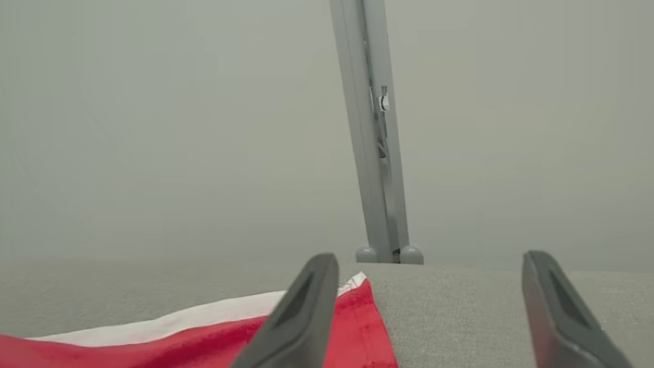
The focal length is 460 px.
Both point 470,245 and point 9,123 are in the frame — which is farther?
point 9,123

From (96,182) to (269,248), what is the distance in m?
0.347

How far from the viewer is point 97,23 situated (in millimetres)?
770

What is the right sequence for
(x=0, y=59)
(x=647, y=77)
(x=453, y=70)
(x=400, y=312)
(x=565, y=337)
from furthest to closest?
(x=0, y=59) > (x=453, y=70) > (x=647, y=77) > (x=400, y=312) > (x=565, y=337)

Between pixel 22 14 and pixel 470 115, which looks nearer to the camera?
pixel 470 115

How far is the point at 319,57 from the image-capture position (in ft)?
2.118

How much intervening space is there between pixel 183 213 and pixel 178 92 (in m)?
0.213

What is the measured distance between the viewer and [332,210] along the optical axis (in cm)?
72.5

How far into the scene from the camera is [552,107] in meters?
0.535

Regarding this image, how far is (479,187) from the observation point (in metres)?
0.618

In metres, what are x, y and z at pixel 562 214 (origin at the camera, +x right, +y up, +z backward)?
(0.323, -0.043, -0.578)

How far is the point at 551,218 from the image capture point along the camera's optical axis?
0.586m

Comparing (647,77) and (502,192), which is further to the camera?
(502,192)

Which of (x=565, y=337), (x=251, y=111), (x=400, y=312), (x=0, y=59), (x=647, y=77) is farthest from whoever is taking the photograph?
(x=0, y=59)

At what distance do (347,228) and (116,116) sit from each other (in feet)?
1.403

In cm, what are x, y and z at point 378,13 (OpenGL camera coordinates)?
(6.7, 22.6, -59.7)

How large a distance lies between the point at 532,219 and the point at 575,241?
0.067 m

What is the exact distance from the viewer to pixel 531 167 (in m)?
0.574

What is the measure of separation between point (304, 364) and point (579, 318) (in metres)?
0.050

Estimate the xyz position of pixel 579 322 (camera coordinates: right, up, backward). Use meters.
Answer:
(0.045, -0.025, -0.074)

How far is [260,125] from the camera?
72.3 cm

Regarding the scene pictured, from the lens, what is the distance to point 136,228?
91.1cm

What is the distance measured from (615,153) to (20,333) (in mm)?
657
